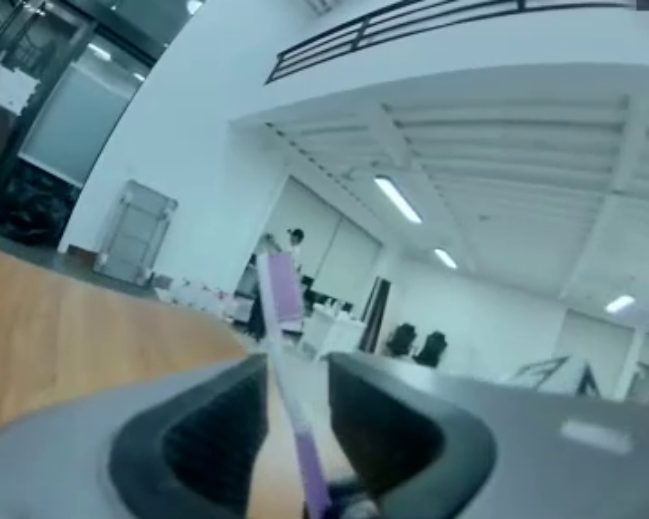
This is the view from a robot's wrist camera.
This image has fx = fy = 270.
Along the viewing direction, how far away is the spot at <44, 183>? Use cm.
About 176.2 cm
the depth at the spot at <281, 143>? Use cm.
About 329.7 cm
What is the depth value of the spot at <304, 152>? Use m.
About 3.531 m
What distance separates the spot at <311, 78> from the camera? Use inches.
About 81.0 in
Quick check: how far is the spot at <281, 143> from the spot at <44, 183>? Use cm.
About 278.8 cm
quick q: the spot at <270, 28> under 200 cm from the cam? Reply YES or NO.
NO
